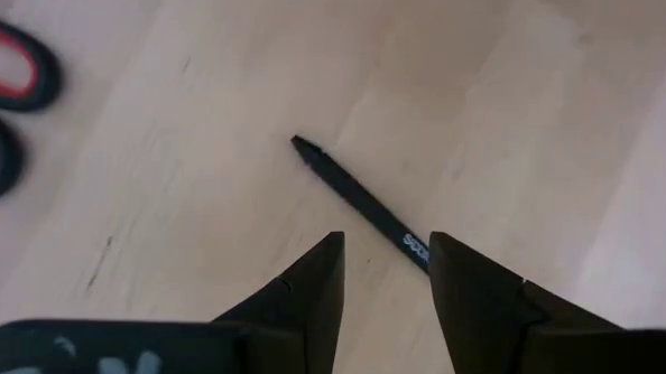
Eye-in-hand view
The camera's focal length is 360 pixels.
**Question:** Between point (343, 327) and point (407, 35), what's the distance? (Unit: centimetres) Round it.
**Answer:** 14cm

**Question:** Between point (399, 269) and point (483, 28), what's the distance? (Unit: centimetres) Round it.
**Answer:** 12cm

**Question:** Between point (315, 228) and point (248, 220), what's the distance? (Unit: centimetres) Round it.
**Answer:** 3cm

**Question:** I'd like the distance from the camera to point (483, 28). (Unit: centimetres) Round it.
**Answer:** 18cm

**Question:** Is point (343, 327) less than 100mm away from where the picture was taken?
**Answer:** No

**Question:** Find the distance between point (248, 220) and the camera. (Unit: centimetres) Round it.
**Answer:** 16cm

